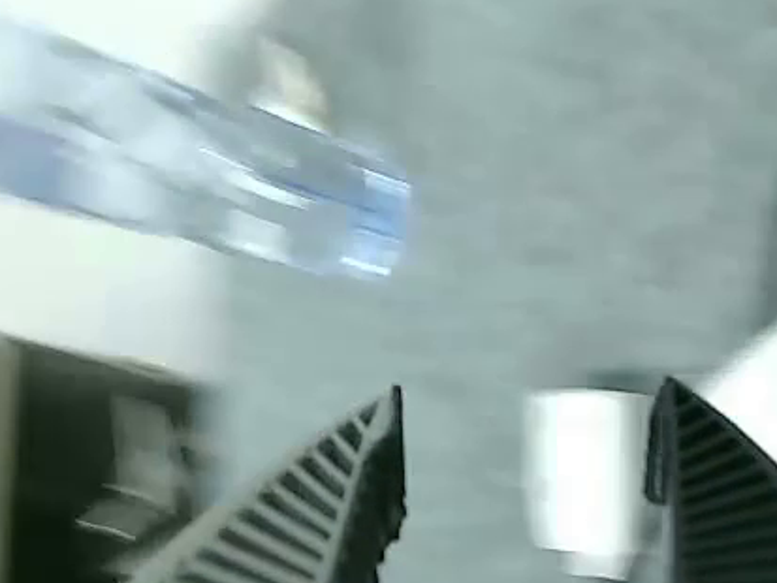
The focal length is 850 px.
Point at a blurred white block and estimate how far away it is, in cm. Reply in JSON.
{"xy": [582, 480], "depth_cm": 26.3}
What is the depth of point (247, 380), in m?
0.468
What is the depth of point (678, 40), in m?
0.275
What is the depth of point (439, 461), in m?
0.339
